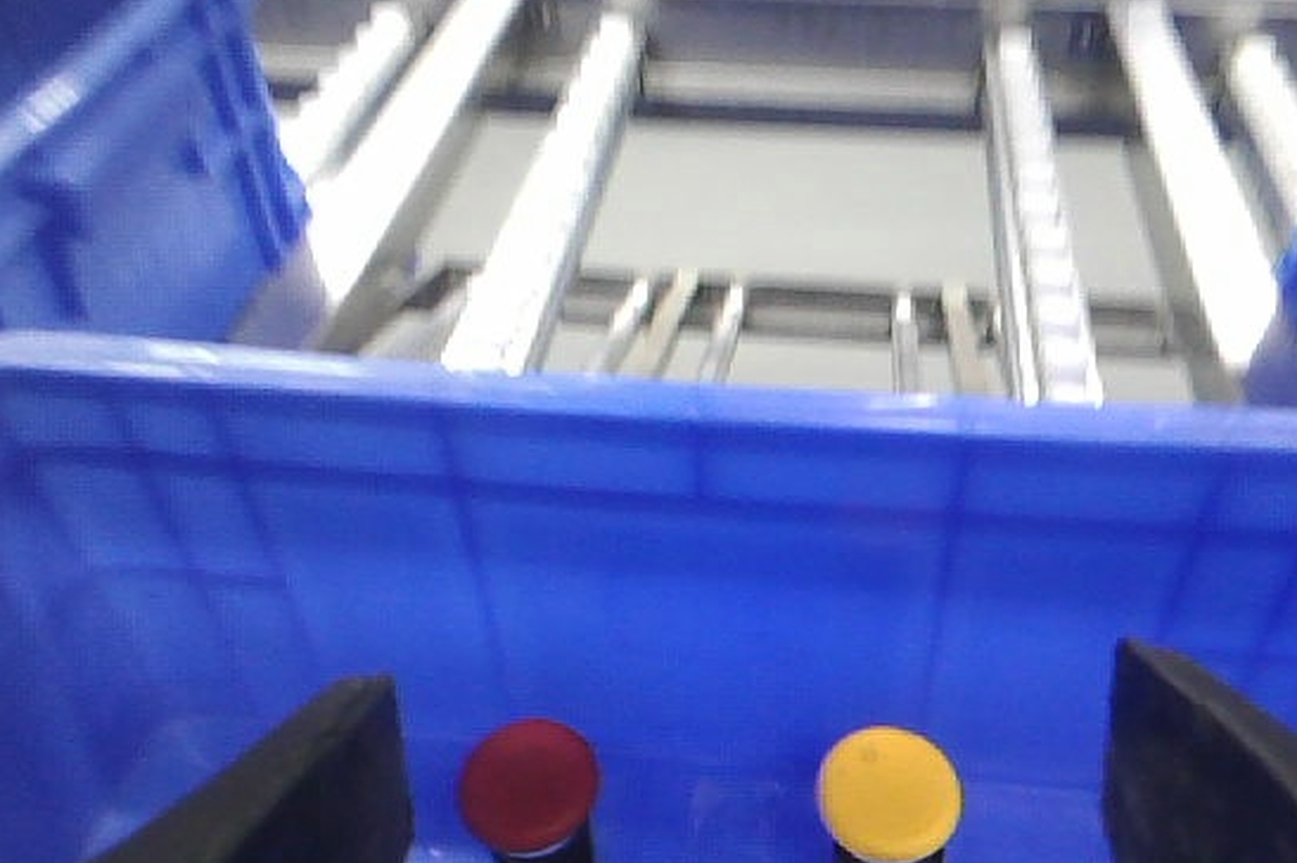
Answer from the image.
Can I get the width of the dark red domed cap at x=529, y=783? 37 mm.
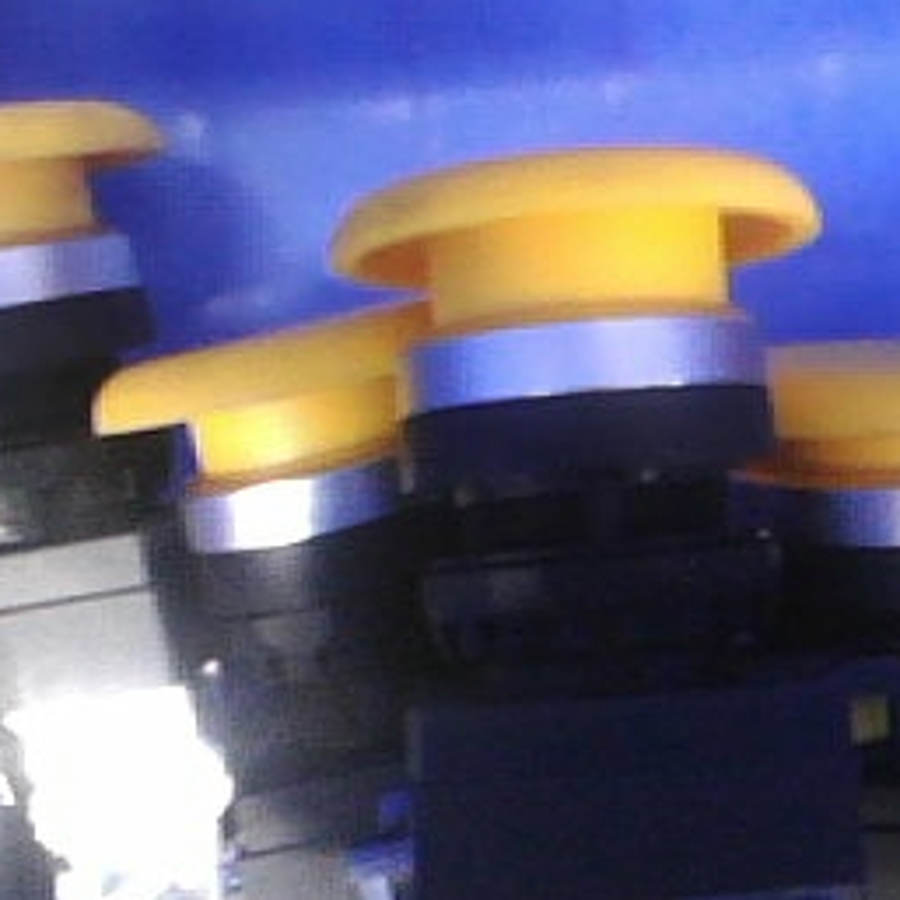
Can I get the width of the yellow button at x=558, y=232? 12 mm.
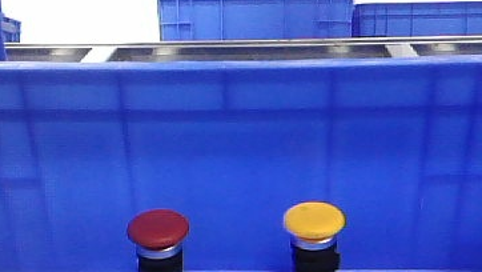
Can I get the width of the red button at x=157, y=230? 37 mm.
